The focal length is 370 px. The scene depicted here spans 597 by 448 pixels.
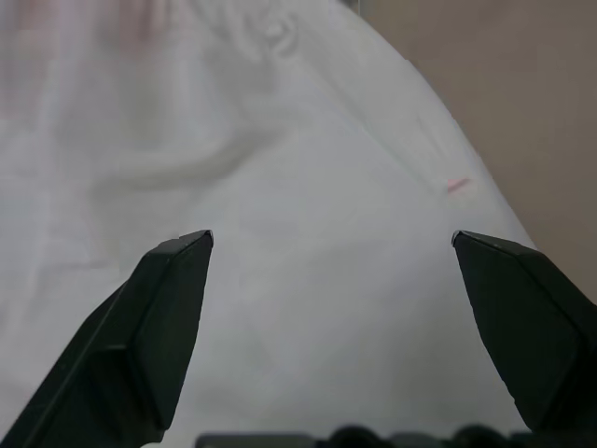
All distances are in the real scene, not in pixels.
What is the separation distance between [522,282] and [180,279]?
0.071 metres

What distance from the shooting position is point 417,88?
0.222 meters

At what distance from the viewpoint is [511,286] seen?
0.256 feet

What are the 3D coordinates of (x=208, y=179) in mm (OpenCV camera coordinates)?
(-51, -26, 212)

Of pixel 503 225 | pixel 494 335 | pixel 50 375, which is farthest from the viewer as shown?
pixel 503 225

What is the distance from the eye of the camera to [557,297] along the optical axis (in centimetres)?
6.7

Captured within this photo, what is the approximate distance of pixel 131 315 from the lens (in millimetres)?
63

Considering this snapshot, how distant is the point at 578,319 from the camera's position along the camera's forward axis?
62 millimetres

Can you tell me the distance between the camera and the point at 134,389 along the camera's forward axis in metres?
0.063

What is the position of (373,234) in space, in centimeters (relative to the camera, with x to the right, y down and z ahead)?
(3.7, 0.5, 18.0)

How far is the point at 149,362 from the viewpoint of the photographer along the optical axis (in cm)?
6.4

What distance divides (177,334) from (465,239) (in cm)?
7.7

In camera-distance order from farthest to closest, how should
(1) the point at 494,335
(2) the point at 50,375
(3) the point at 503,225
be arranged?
(3) the point at 503,225
(1) the point at 494,335
(2) the point at 50,375

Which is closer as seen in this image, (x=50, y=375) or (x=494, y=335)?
(x=50, y=375)

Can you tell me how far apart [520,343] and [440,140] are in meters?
0.151

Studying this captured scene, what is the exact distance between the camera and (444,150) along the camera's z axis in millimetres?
199

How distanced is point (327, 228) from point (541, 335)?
0.124 meters

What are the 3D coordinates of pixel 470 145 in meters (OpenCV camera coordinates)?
(0.094, -0.043, 0.199)

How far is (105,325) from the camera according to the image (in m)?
0.062

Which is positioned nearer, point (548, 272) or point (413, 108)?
point (548, 272)

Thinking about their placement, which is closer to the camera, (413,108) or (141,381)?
(141,381)
